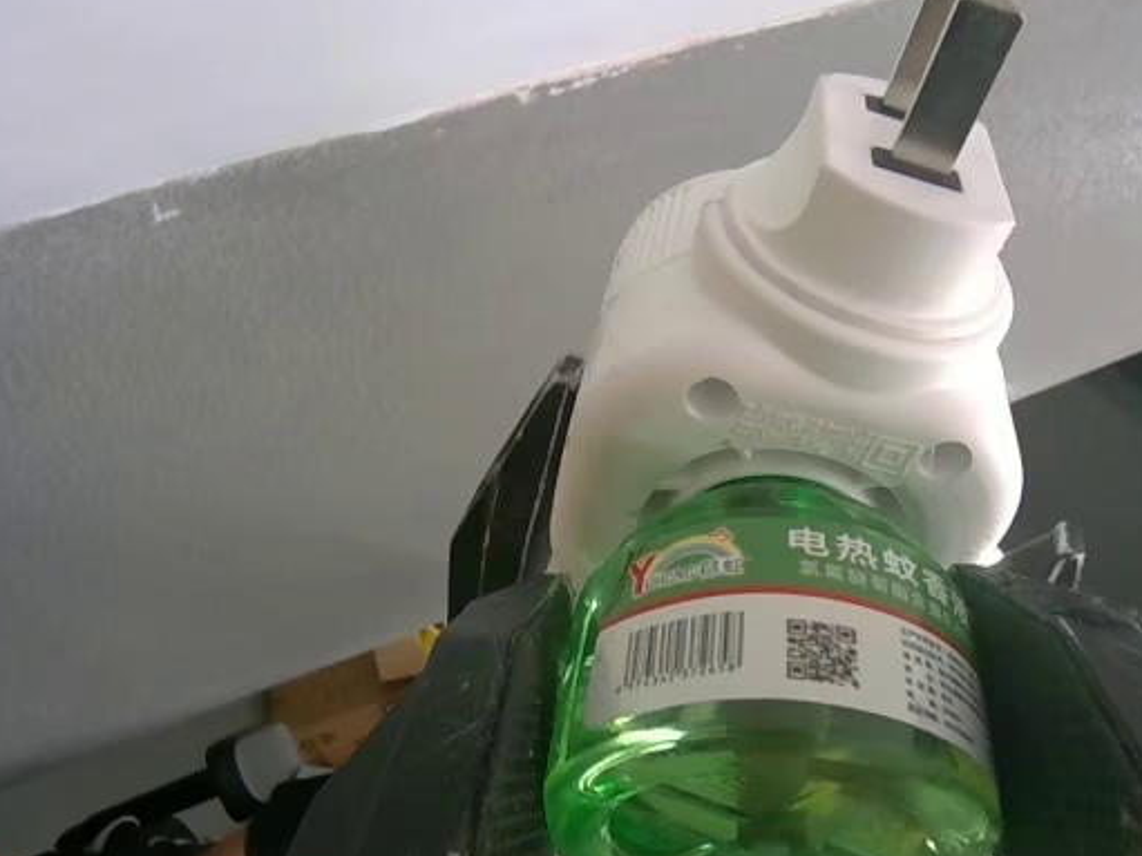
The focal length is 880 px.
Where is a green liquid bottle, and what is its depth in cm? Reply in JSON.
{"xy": [772, 743], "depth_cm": 6.9}
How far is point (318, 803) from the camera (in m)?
0.063
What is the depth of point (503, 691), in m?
0.070
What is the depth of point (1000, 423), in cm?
9.2
